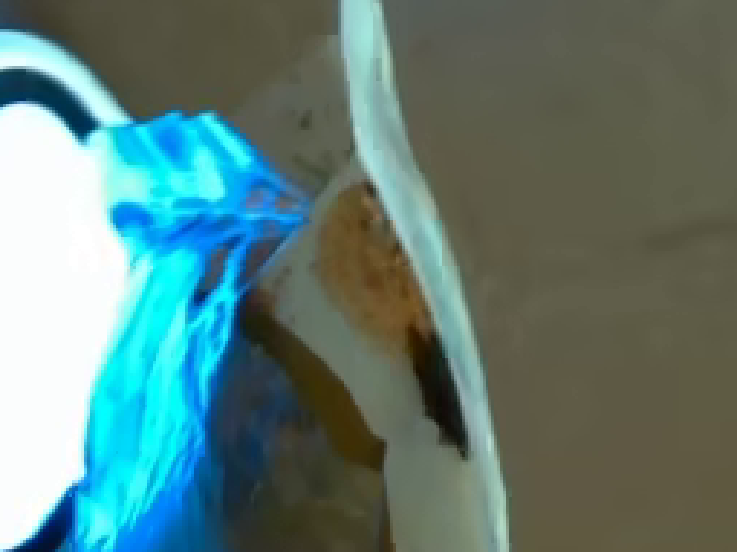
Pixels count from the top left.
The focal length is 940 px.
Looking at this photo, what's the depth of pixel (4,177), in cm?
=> The camera is 18.4 cm from pixel (4,177).
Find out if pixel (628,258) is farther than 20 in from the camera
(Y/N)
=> N
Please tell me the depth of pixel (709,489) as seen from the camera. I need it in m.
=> About 0.301 m from the camera.
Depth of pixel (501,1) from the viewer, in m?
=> Maybe 0.229 m.
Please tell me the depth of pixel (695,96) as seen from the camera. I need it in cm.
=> Approximately 22.8 cm.
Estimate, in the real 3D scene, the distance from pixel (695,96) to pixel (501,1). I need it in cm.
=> It comes to 5.3 cm.
